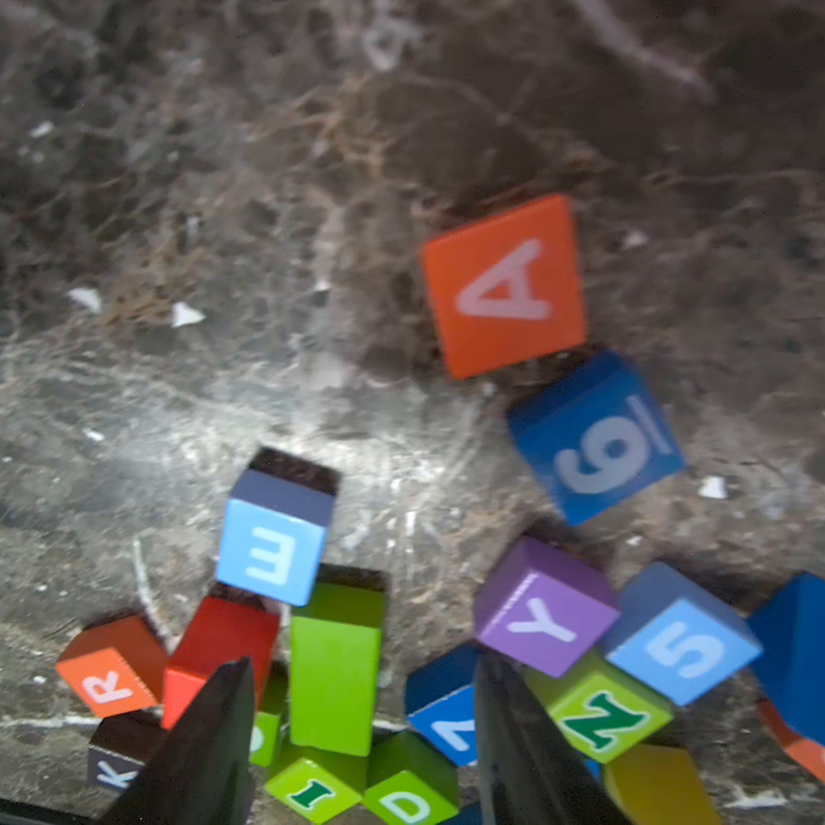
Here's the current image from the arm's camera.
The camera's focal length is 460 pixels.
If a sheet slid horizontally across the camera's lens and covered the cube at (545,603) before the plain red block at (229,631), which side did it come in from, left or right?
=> right
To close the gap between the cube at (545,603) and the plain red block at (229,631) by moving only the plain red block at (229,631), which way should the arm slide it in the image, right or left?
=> right
